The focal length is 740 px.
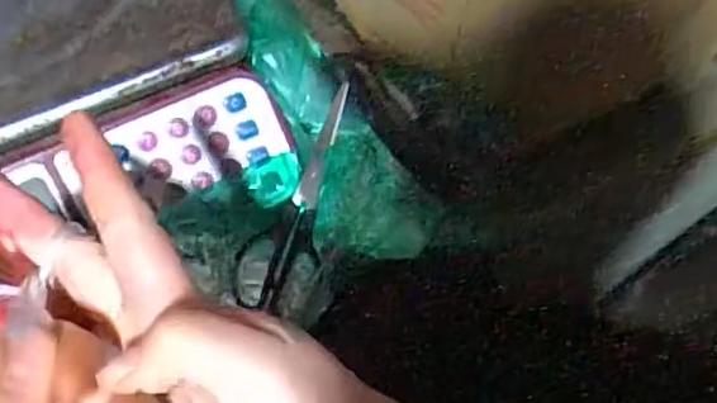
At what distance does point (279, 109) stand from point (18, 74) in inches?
6.10

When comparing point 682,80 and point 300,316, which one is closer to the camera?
point 300,316

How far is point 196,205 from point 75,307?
211 mm

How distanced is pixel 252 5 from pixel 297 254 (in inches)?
6.34

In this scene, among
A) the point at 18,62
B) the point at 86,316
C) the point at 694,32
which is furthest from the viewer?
the point at 694,32

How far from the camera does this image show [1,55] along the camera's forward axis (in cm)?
44.1

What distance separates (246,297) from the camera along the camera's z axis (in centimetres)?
43.9

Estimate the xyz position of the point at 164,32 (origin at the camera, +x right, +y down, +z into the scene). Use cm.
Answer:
(-12.0, -10.4, 45.5)

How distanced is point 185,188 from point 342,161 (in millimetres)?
101

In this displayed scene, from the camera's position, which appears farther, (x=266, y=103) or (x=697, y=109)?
(x=697, y=109)

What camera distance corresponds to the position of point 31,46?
0.445 meters

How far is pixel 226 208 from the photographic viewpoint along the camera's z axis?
456 mm

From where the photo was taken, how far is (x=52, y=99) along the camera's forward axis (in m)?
0.425

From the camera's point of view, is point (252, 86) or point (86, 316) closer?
point (86, 316)

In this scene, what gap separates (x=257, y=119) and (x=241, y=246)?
8.1 cm

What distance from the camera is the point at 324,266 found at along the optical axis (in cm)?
45.7

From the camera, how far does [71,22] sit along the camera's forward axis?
45.5 cm

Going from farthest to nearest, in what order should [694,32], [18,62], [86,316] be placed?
[694,32] > [18,62] > [86,316]

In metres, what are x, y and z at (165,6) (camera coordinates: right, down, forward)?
(-0.122, -0.122, 0.463)

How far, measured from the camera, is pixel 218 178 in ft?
1.514

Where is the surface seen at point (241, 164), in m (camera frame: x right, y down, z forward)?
(-0.073, -0.023, 0.460)

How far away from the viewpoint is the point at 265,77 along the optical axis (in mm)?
468

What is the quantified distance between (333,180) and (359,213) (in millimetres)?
27
